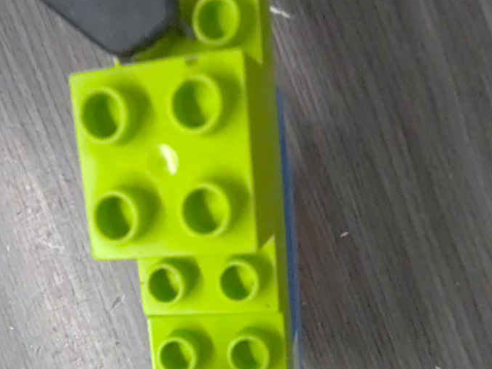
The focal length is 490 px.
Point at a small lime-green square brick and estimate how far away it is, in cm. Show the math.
Position in the image: (225, 356)
Opposite edges: (152, 360), (290, 355)
Size in the image = sqrt((290 - 152)^2 + (360 - 355)^2) = 138 px
Physical size ≈ 2.8 cm
Depth = focal length * physical size / size in the image = 490 * 2.8 / 138 = 9.9 cm
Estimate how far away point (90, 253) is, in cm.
19.8
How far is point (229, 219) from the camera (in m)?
0.081
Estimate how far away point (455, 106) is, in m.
0.169
